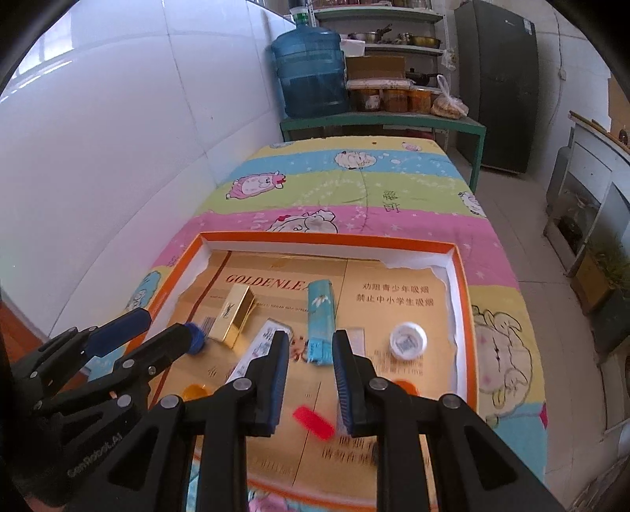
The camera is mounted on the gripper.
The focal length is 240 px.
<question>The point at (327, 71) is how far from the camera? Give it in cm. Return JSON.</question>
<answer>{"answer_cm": 66.9}</answer>
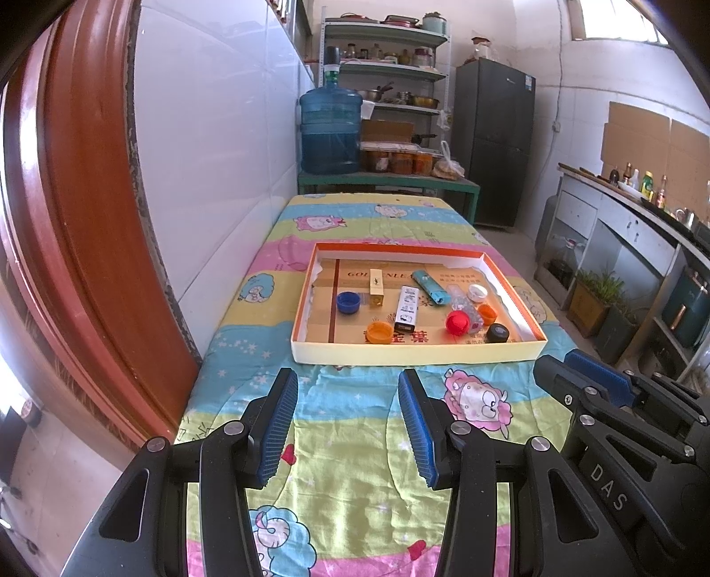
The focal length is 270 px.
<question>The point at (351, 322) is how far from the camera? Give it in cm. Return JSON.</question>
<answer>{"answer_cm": 33.7}</answer>
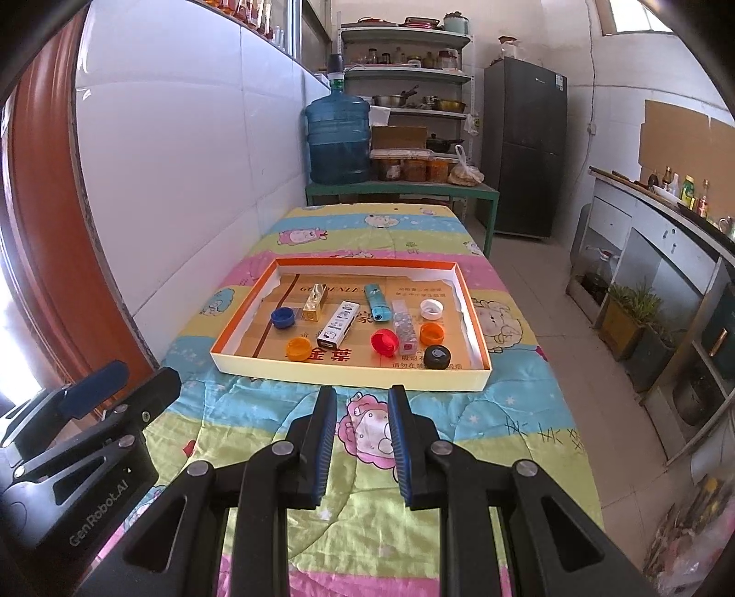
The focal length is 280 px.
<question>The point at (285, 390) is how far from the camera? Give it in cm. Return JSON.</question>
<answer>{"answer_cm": 28.2}</answer>
